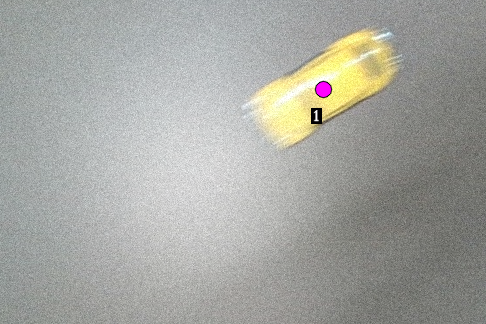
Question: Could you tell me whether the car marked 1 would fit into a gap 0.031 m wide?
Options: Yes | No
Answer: No

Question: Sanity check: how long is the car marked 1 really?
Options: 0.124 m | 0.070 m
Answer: 0.124 m

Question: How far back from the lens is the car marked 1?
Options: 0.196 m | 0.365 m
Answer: 0.365 m

